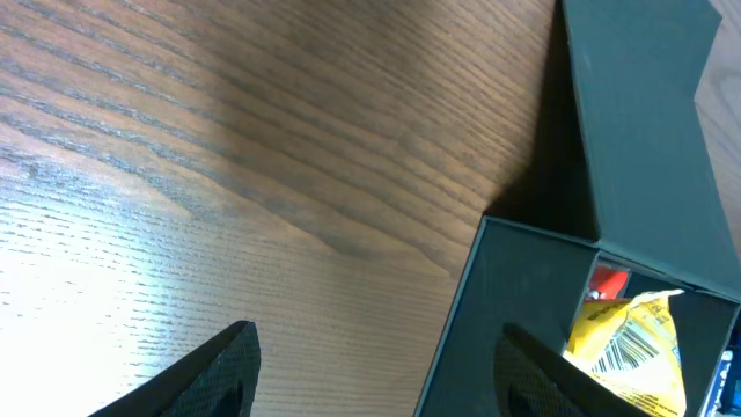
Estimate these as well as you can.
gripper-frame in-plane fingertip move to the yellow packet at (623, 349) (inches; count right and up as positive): 5.4, -3.4
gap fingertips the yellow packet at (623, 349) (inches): 7.1
